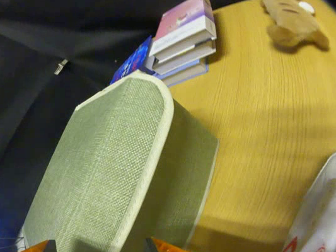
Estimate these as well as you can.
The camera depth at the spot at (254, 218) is 0.213 m.
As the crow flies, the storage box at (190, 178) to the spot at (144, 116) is 0.115 m.
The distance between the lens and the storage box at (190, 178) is 0.239 m.
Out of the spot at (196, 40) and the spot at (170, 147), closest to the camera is the spot at (170, 147).
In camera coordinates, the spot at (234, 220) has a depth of 0.229 m.
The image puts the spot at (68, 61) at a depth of 0.948 m.
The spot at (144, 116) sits 0.169 m from the camera.
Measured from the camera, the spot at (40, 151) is 0.868 m away.
